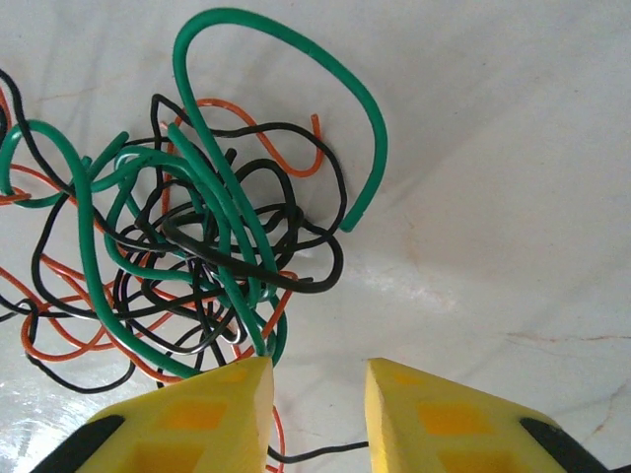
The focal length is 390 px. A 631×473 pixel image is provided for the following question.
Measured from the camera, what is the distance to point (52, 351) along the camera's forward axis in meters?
0.175

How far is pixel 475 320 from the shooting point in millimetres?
117

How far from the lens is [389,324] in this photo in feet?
0.410

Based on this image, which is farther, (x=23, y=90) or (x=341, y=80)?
(x=23, y=90)

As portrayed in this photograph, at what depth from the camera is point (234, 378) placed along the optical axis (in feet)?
0.258

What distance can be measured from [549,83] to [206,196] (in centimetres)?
8.8

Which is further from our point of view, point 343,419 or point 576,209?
point 343,419

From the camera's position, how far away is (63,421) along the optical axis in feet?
0.638

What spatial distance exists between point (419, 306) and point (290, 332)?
0.150 feet

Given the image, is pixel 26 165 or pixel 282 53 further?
pixel 26 165

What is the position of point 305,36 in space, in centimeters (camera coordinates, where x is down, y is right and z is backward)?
(-5.0, -0.2, -9.7)

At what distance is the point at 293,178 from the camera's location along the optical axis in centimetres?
11.4

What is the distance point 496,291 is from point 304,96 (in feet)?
0.255

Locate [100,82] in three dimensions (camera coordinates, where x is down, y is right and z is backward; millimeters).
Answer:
(-48, -66, -118)

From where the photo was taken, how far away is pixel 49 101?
125mm

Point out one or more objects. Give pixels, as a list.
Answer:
- green wire (299, 42)

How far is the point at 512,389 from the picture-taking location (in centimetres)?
12.3

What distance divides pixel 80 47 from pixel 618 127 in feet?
0.483
